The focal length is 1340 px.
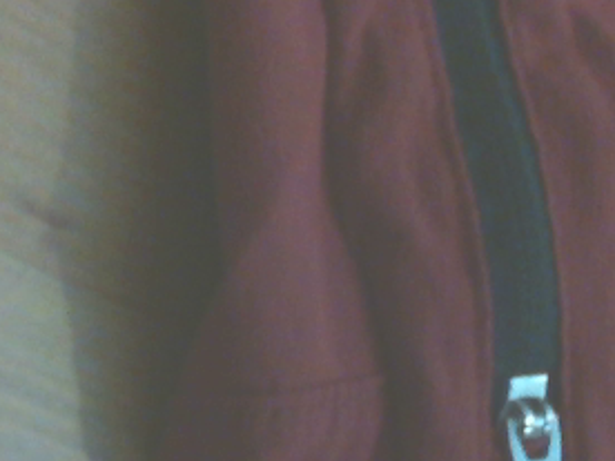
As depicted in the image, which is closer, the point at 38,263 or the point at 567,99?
the point at 38,263

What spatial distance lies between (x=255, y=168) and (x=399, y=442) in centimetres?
3.5

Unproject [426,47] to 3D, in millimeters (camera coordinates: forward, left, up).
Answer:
(160, -14, 21)

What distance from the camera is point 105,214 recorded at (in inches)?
5.70

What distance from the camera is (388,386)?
0.151m

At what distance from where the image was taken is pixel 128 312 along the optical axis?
14.5cm

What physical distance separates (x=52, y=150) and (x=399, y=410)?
4.8cm

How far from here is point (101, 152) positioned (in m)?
0.145

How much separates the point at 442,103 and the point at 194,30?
0.030m

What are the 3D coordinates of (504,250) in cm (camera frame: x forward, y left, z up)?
(15.8, -2.3, -0.2)

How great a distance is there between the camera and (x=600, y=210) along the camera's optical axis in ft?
0.556

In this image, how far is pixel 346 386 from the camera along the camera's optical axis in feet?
0.484

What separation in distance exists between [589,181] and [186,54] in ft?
0.173

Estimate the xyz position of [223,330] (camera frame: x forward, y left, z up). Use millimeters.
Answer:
(142, 9, -11)

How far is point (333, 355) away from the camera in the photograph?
14.7cm

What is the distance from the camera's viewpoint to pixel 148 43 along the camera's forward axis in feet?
0.495

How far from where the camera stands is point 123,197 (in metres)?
0.146

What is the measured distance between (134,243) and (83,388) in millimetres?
17
